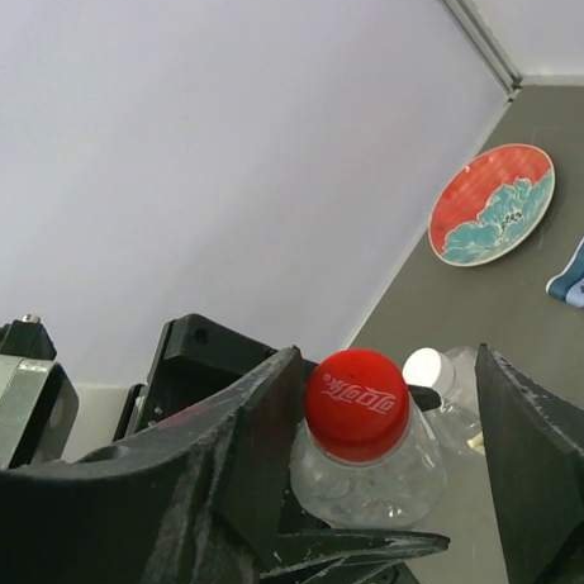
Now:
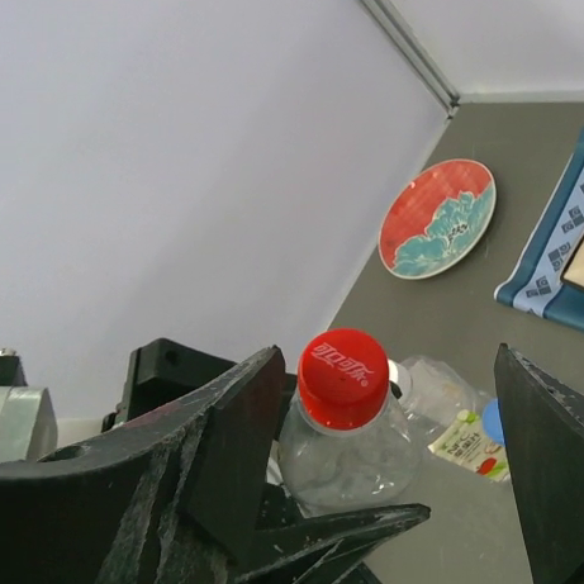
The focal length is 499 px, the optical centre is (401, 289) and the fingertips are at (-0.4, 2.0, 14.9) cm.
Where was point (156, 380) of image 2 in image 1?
[181, 358]
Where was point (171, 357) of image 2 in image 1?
[201, 335]
